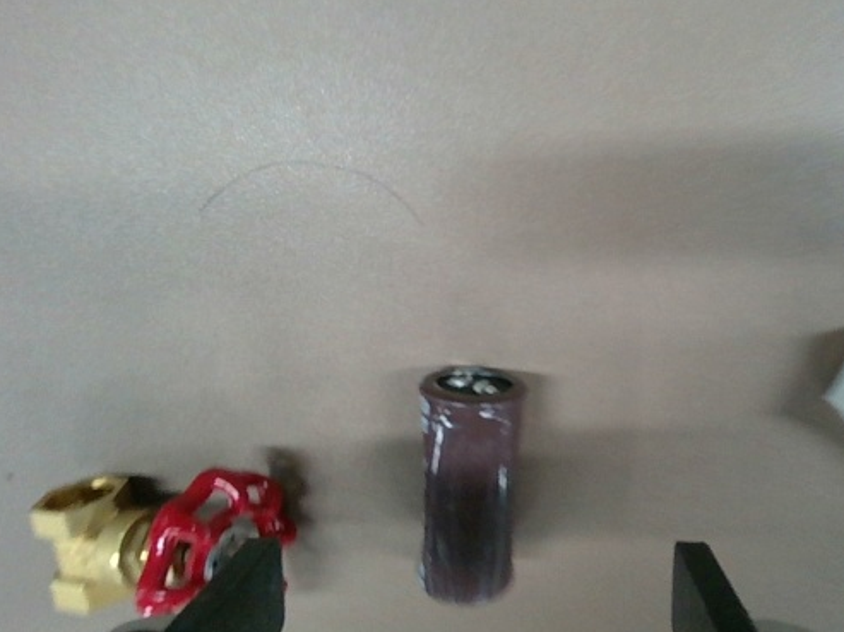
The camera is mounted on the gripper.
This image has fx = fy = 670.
How broad is the dark maroon cylindrical capacitor? Round it.

About 1 inch

what is distance of the dark maroon cylindrical capacitor to the camera
Round it.

About 7 inches

Measure the red valve at (156,531) to the dark maroon cylindrical capacitor at (471,482), straight line. Round it.

About 3 inches

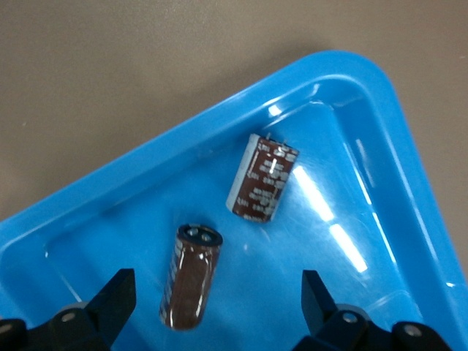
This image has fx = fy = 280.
How broad is the capacitor? Round it.

About 1 inch

what is distance of the capacitor to the camera
Round it.

About 6 inches

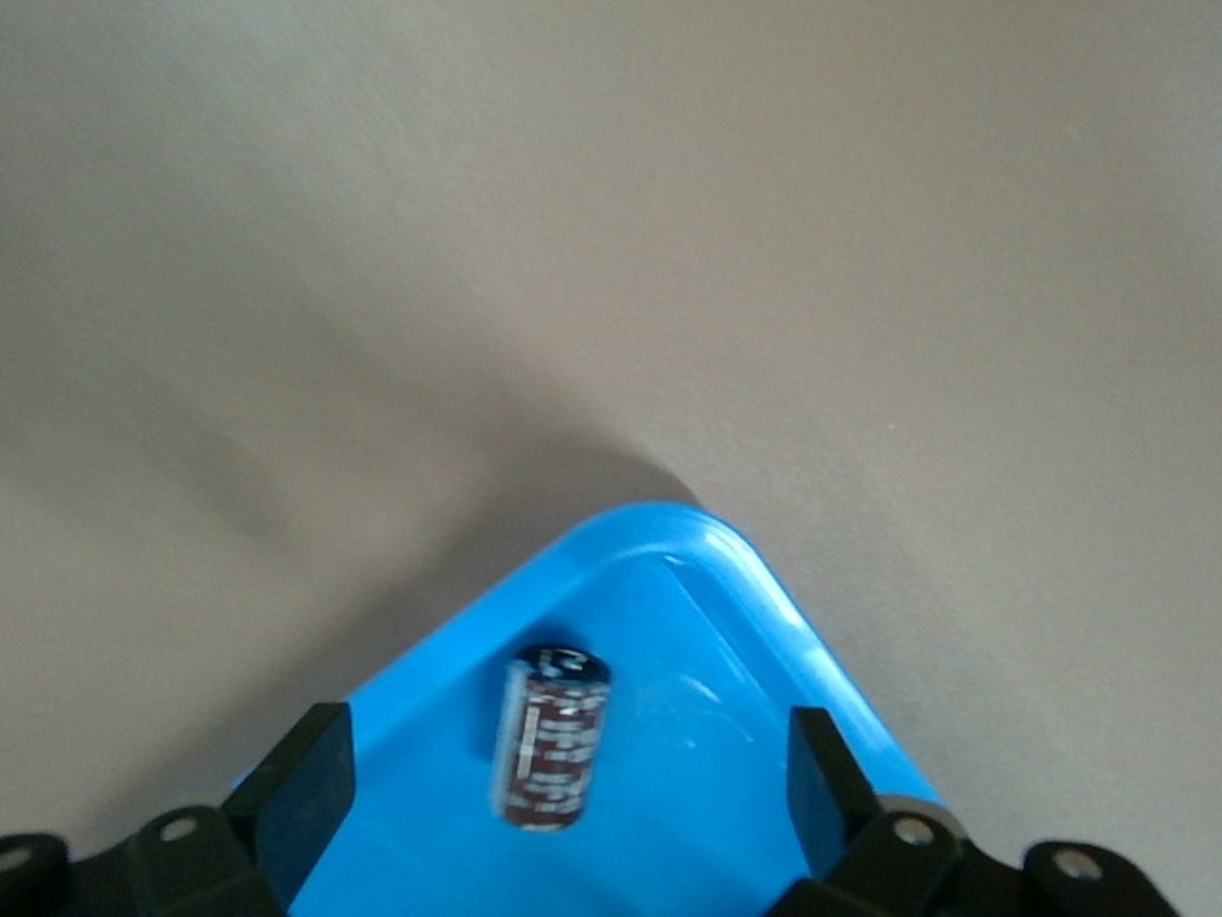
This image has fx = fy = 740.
How broad is the black capacitor? Round it.

About 1 inch

what is distance of the black capacitor to the camera
Round it.

About 8 inches

